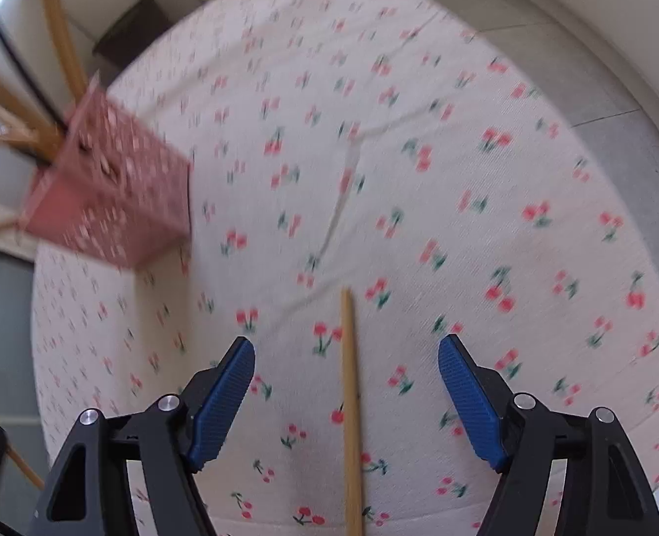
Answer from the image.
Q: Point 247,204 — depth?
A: approx. 0.168 m
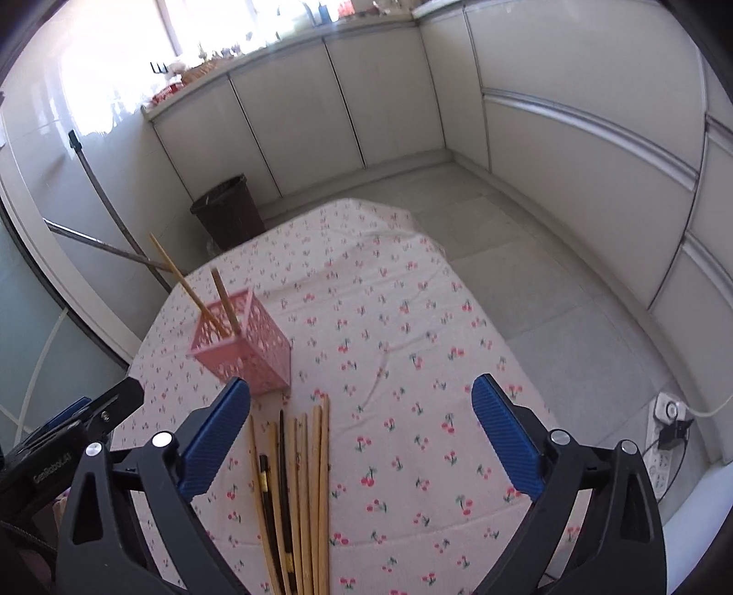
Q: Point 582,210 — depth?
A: approx. 0.510 m
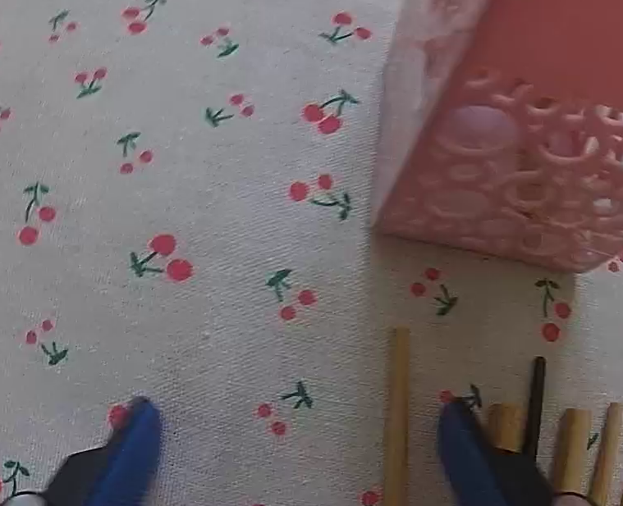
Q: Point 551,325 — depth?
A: approx. 0.133 m
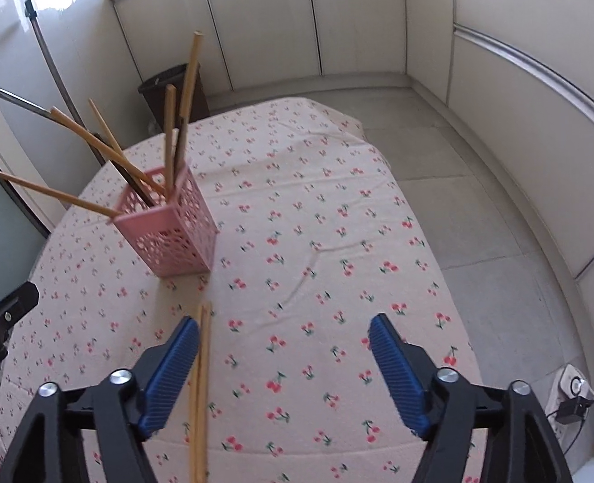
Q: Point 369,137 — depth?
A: approx. 0.877 m
